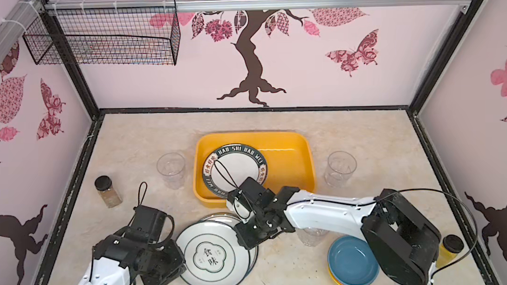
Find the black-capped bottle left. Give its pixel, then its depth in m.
(110, 197), 0.945 m
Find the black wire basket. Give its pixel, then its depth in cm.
(133, 36), 80.9 cm
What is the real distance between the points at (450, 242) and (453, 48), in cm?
59.8
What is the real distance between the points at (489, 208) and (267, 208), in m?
0.673
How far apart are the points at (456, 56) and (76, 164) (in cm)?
128.5
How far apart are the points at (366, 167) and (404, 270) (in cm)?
60.9
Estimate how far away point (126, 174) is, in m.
1.073
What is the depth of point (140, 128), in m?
1.204
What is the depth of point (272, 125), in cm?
119.5
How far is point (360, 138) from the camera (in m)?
1.156
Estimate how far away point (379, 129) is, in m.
1.184
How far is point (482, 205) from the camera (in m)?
0.951
